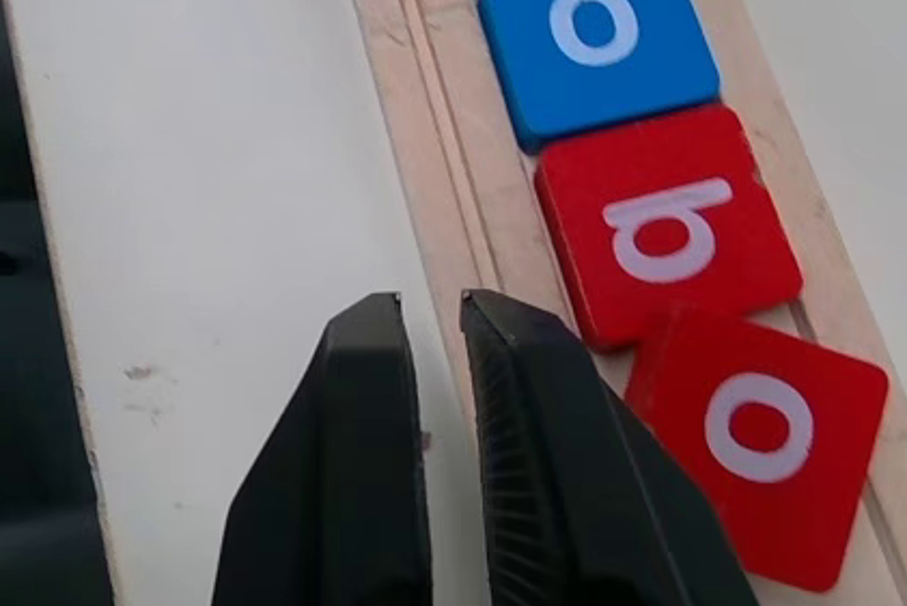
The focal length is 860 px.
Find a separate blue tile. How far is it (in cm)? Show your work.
Location: (595, 31)
Edges: (497, 61), (691, 4)
Size in pixels = √((691 - 497)² + (61 - 4)²) = 202 px
Actual size ≈ 3.3 cm
Depth = focal length × actual size / size in pixels = 860 × 3.3 / 202 = 14.0 cm
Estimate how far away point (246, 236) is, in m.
0.143
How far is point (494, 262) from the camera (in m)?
0.135
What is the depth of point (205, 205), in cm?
14.4
